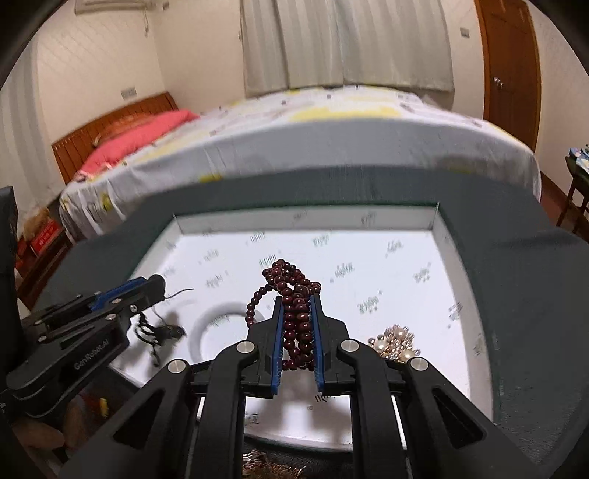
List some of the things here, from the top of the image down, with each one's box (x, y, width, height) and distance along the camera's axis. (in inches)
1. bed: [60, 86, 481, 152], 16.1 in
2. gold jewelry: [367, 325, 53, 39], 5.3 in

